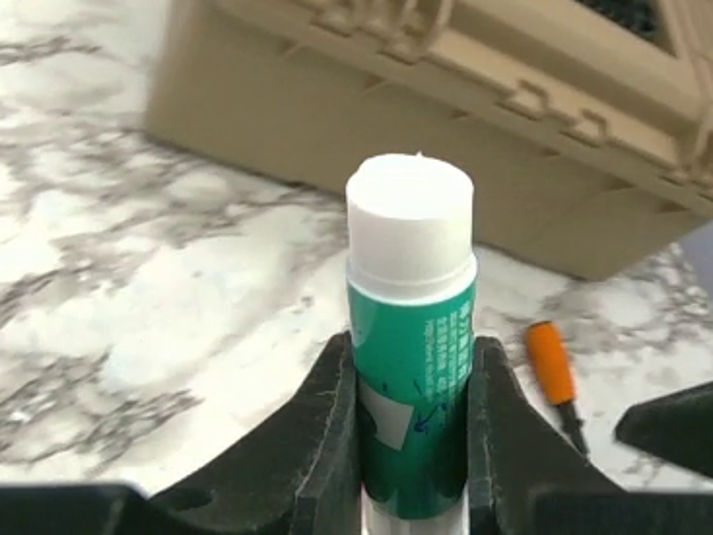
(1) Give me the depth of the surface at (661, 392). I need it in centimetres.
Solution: 66.2cm
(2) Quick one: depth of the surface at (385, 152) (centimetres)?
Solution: 51.9cm
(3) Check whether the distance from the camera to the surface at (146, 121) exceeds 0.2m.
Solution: Yep
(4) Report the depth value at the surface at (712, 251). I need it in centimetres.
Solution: 79.6cm
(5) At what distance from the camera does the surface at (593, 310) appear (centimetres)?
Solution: 66.7cm
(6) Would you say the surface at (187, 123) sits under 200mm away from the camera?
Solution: Nope
